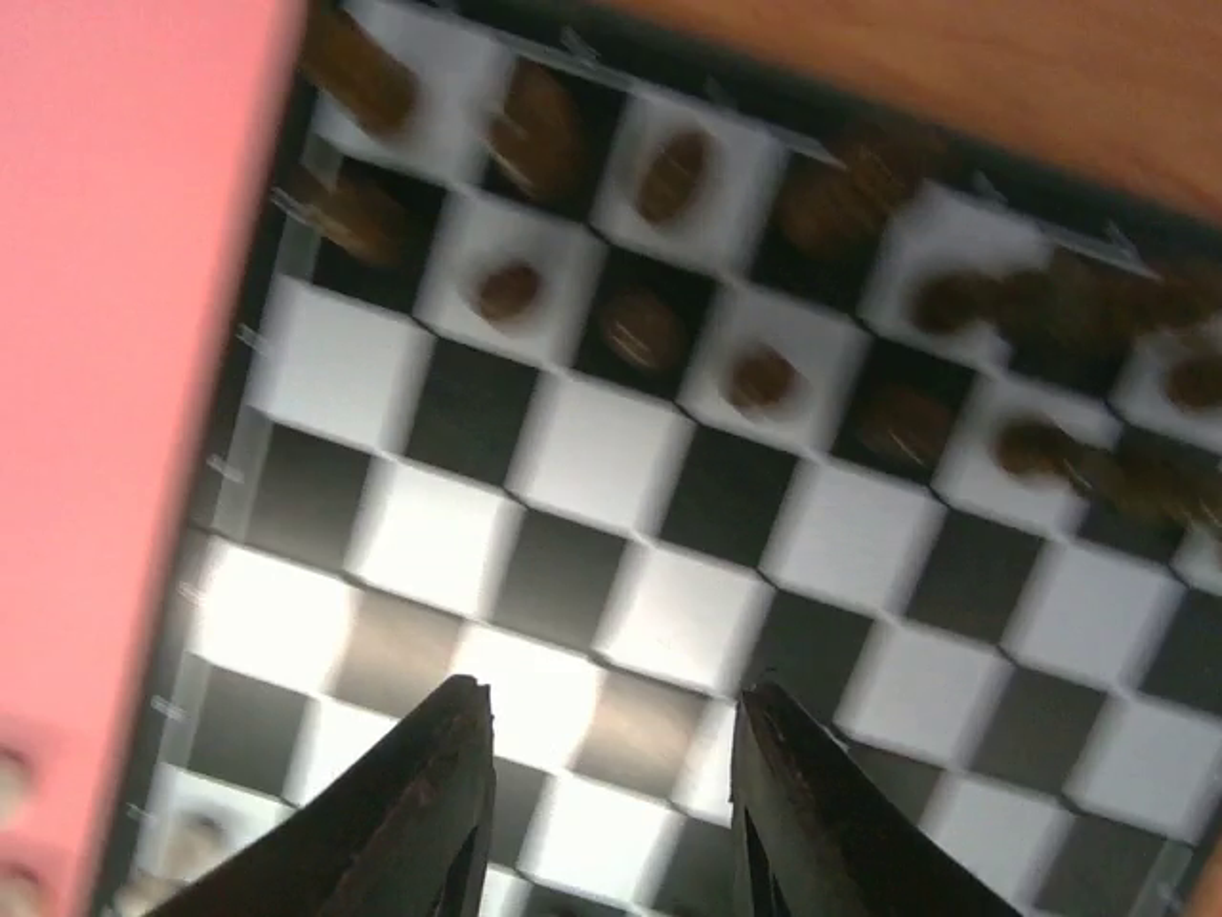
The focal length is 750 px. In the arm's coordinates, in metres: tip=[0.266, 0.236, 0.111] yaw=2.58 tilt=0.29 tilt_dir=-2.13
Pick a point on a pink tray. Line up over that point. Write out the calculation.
Pink tray: at (138, 113)
Spot straight below the gripper: (623, 542)
Gap right in the image ≈ -0.115 m
Gap up in the image ≈ 0.100 m
Image right, in the arm's axes = (cos(yaw), sin(yaw)) = (cos(2.58), sin(2.58)) = (-0.846, 0.533)
Image up, in the arm's axes = (-sin(yaw), cos(yaw)) = (-0.533, -0.846)
Move = gap right × image right + gap up × image up = -0.115 × (-0.846, 0.533) + 0.100 × (-0.533, -0.846) = (0.044, -0.146) m
Goal = tip + move = (0.266, 0.236) + (0.044, -0.146) = (0.310, 0.090) m
Distance to move = √(0.044² + (-0.146)²) = 0.152 m
Lined up before the move (within 0.02 m)? 0.152 ≥ 0.02, so no
